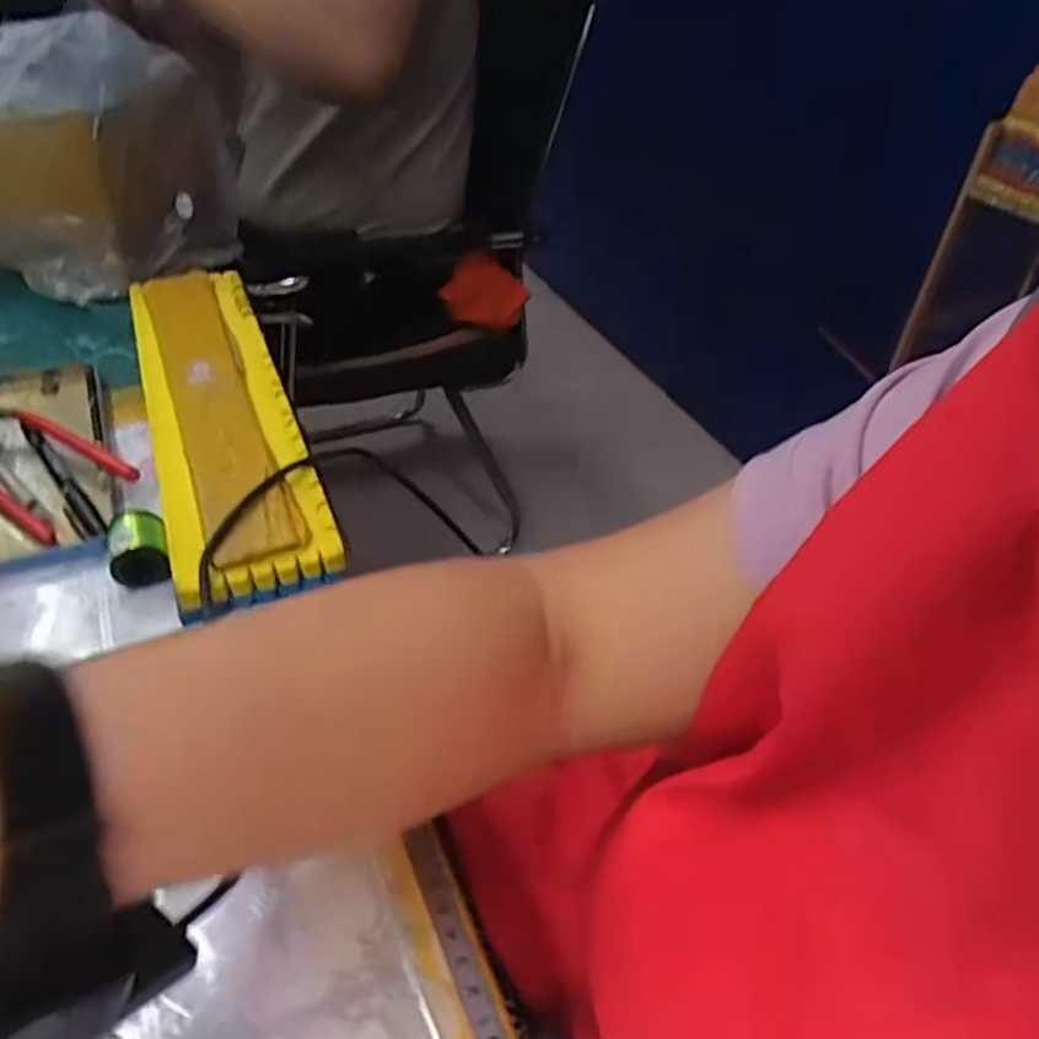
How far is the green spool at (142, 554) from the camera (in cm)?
39.5
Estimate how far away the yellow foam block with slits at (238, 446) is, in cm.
48.3
